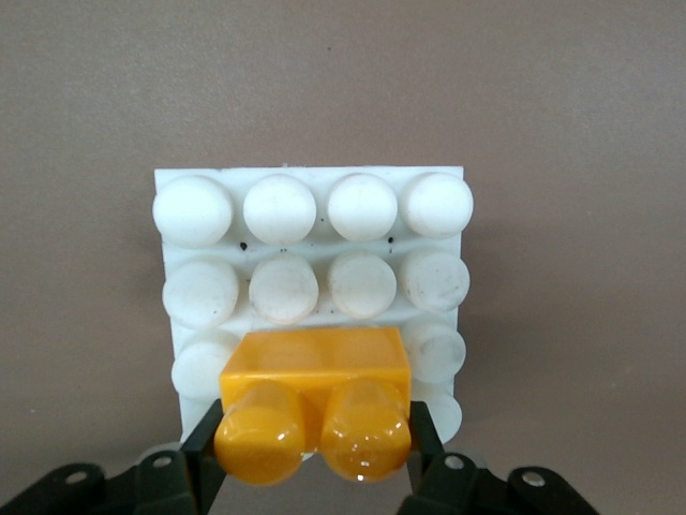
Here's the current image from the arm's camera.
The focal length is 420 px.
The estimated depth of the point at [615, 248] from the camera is 21 cm.
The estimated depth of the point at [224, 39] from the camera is 16 cm.
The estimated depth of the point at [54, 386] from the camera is 18 cm.
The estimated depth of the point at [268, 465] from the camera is 12 cm.
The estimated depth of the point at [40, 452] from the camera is 18 cm.
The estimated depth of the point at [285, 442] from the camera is 12 cm.
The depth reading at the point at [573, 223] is 20 cm.
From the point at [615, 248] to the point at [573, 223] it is 3 cm.
